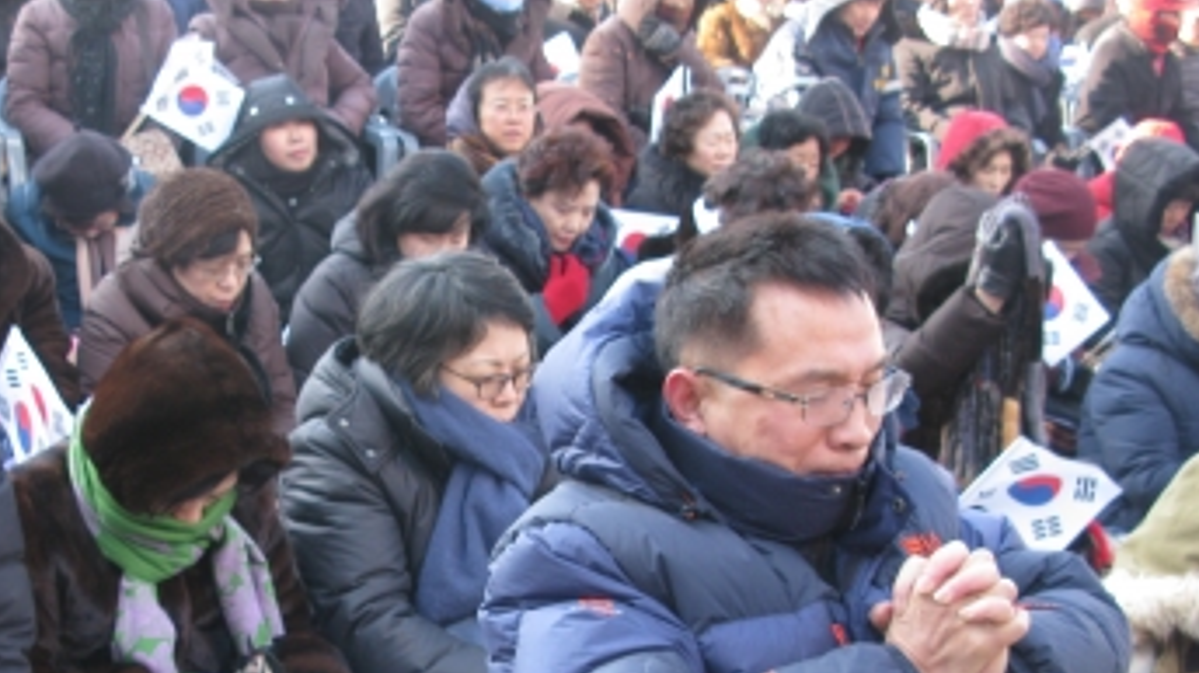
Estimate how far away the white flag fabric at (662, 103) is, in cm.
858.6
